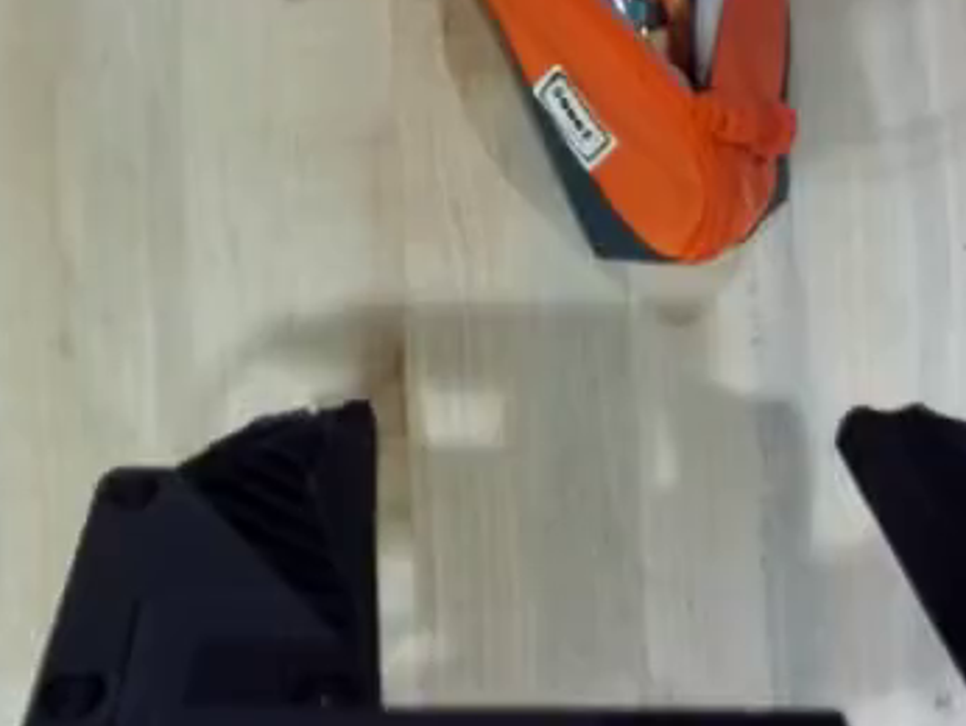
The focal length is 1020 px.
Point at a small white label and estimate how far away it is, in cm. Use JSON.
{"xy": [590, 138], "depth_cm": 37.0}
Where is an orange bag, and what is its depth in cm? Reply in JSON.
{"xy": [671, 157], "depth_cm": 34.1}
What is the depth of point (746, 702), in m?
0.412
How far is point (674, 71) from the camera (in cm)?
31.7
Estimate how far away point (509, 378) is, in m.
0.412
